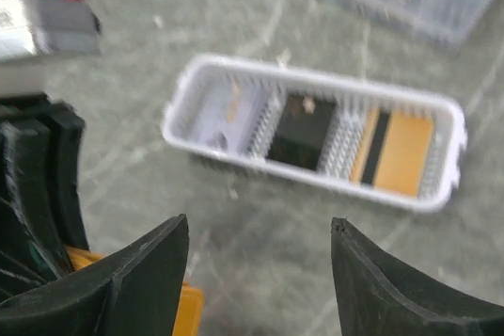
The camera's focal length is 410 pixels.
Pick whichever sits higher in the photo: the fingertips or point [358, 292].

the fingertips

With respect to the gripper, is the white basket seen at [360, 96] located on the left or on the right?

right

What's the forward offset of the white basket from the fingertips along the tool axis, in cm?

22.7

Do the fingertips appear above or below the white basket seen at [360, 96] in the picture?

below

